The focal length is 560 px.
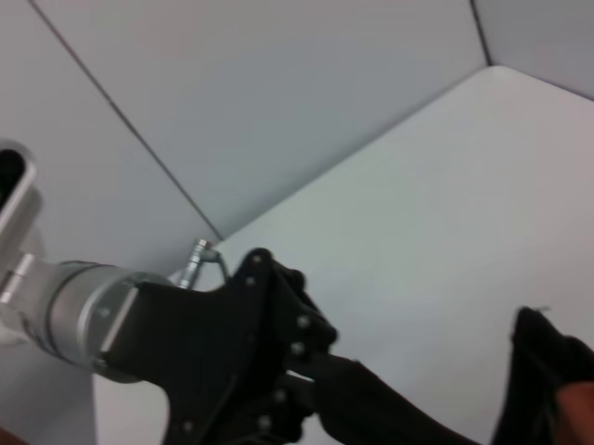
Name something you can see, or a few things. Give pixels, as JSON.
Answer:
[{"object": "bag", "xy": [548, 371]}]

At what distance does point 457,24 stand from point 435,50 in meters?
0.039

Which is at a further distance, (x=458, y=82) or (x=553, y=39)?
(x=458, y=82)

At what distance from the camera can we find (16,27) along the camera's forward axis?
0.539m

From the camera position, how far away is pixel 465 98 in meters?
0.697

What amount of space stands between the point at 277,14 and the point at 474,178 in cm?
27.7

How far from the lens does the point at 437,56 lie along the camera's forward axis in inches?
28.21

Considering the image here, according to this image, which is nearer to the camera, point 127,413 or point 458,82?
point 127,413

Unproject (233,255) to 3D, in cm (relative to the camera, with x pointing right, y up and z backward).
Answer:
(-8.4, -3.8, -67.4)

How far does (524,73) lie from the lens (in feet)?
2.255

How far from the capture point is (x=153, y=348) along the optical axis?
25.6cm

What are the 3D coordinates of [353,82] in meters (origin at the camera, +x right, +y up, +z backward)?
(0.061, 0.175, -0.695)

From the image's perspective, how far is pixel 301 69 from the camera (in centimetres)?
66.2

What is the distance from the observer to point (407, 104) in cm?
73.9

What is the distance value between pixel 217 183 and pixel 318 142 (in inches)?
5.50

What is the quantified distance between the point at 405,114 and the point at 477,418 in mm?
440

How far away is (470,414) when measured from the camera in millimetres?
410

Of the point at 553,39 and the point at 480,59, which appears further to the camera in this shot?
the point at 480,59
